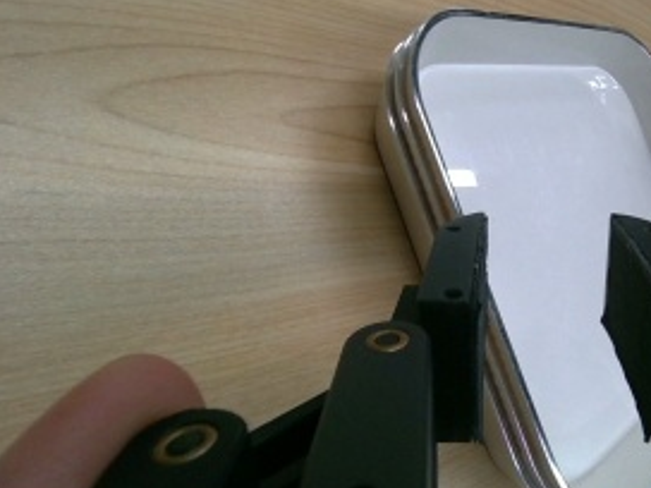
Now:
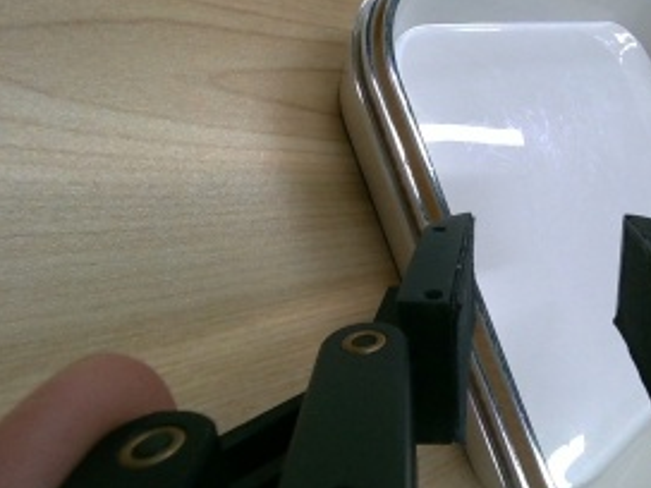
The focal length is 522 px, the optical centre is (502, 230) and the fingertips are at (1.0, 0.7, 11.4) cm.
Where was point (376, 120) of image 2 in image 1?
[406, 146]
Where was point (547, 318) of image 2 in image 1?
[546, 318]
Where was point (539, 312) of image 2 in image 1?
[540, 313]
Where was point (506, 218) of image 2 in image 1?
[510, 235]
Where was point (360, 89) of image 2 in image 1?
[392, 120]
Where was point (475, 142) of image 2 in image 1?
[484, 169]
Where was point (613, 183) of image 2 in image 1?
[598, 202]
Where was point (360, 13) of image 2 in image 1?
[393, 57]
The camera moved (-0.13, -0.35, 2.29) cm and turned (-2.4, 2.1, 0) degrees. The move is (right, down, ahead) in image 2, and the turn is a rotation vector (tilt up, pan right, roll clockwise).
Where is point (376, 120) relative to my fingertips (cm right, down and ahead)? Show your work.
Same point in image 1: (406, 146)
Lens distortion: small
Corrected for the turn = (406, 146) rotated by (2.4, -2.1, 0) degrees = (385, 123)
Parallax in x = 385 − 376 = 9 px, too small to triangulate
Depth ≈ 10.2 cm
Right of the camera = (x − centre x) × depth / focal length = (376 − 502) × 10.2 / 522 = -2.5 cm
Down from the camera = (y − centre y) × depth / focal length = (120 − 230) × 10.2 / 522 = -2.1 cm
From the fingertips = (right, down, depth) − fingertips = (-2.5, -2.1, 10.2) − (1.0, 0.7, 11.4) = (-3.5, -2.8, -1.2) cm
Would closing now pinch that exact spot? no
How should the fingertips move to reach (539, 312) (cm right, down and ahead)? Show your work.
Same point in image 1: (540, 313)
Lens distortion: small
Corrected for the turn = (540, 313) rotated by (2.4, -2.1, 0) degrees = (521, 291)
Parallax in y = 291 − 312 = -21 px
Pixels from centre = 291 − 230 = 61 px
Depth = (focal length × move down − pixels from centre × move ahead) / parallax = (522 × (-0.35) − 61 × 2.29) / (-21) = (-182.7 − 139.69) / (-21) = -322.39 / (-21) = 15.4 cm
Right of the camera = (x − centre x) × depth / focal length = (539 − 502) × 15.4 / 522 = 1.1 cm
Down from the camera = (y − centre y) × depth / focal length = (312 − 230) × 15.4 / 522 = 2.4 cm
From the fingertips = (right, down, depth) − fingertips = (1.1, 2.4, 15.4) − (1.0, 0.7, 11.4) = (0.1, 1.7, 4.0) cm
Would closing now pinch that exact spot? no
